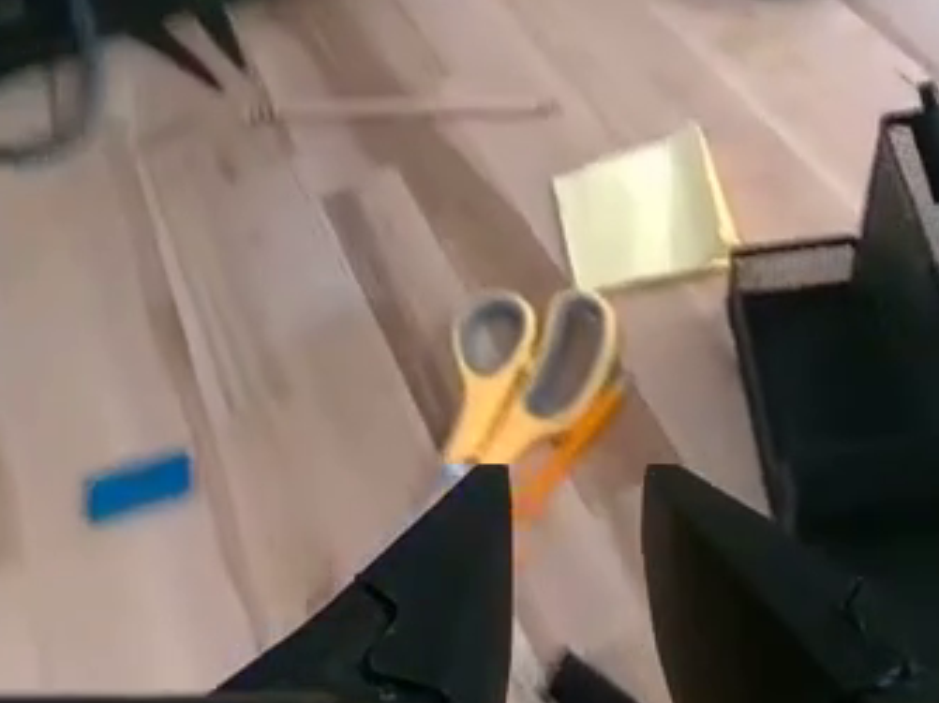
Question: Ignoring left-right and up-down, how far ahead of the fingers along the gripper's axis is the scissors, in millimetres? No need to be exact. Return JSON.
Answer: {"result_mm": 264}

